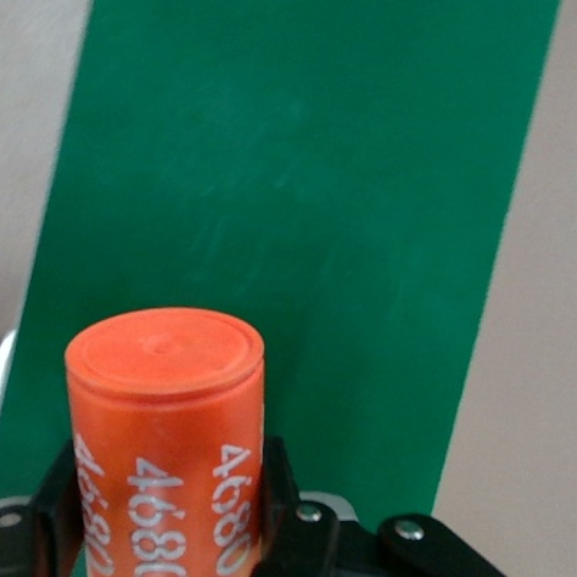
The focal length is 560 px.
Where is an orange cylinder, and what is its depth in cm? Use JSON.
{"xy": [165, 381], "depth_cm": 11.1}
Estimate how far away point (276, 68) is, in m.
0.17
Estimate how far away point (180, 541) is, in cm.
11.7
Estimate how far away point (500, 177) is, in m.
0.18
